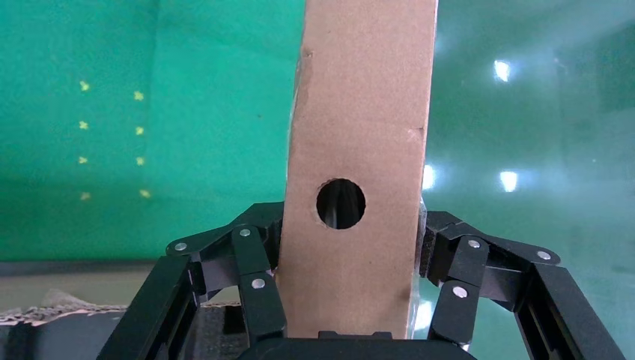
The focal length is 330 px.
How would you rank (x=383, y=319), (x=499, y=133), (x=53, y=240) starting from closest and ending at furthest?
(x=383, y=319) → (x=53, y=240) → (x=499, y=133)

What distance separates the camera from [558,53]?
88.9 cm

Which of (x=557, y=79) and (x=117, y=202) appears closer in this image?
(x=117, y=202)

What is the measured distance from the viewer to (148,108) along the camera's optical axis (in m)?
0.499

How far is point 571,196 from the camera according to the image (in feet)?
2.851

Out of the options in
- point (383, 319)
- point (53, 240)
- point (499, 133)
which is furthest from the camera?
point (499, 133)

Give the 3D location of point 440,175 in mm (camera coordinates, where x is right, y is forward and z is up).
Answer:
(265, 714, 17)

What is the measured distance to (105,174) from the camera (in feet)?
1.545

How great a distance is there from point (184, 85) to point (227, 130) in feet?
0.315

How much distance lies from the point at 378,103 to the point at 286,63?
1.707 ft

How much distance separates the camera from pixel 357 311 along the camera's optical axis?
0.398 feet

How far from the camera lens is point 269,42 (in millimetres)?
585

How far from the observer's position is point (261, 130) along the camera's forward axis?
56.9cm

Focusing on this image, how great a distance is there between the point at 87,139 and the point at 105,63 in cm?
11.7

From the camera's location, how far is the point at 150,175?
1.620ft

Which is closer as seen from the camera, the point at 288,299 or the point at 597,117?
the point at 288,299

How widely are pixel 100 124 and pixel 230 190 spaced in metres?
0.209

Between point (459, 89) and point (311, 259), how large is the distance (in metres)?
0.750

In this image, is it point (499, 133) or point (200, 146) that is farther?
point (499, 133)

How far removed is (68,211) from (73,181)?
0.138ft

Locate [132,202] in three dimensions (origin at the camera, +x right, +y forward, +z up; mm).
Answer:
(-278, 482, -29)

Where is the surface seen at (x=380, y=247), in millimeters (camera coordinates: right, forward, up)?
(22, 120, -23)

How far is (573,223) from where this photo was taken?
865 millimetres
